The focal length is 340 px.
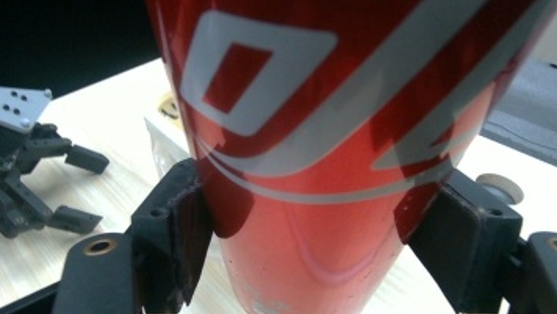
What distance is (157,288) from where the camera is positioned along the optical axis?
7.2 cm

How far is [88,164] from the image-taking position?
37.6 cm

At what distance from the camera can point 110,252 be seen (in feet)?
0.203

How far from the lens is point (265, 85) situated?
4.4cm

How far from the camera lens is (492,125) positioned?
1520mm

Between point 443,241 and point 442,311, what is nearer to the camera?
point 443,241

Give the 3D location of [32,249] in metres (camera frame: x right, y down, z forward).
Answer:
(-0.233, 0.087, 0.318)

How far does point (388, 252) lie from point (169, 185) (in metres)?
0.053

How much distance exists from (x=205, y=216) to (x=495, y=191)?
40.8 cm

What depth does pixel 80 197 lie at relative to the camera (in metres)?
0.366

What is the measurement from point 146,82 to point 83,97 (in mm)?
93

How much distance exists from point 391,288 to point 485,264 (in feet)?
0.815

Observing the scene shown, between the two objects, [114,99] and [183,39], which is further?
[114,99]

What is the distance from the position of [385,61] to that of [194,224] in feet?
0.194

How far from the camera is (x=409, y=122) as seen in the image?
47mm

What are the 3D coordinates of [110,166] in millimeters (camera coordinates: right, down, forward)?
(-199, 11, 401)

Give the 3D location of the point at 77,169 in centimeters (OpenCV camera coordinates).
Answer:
(-23.5, 1.5, 39.4)

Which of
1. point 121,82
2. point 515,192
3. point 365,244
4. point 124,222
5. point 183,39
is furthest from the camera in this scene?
point 121,82

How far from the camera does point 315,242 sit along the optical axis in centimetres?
6.9

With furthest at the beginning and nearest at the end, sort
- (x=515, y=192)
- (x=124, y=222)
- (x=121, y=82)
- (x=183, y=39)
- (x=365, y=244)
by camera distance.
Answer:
1. (x=121, y=82)
2. (x=515, y=192)
3. (x=124, y=222)
4. (x=365, y=244)
5. (x=183, y=39)

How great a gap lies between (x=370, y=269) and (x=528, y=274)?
31 millimetres

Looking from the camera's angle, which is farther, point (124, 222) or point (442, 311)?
point (124, 222)

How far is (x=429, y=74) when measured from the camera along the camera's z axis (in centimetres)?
4.2
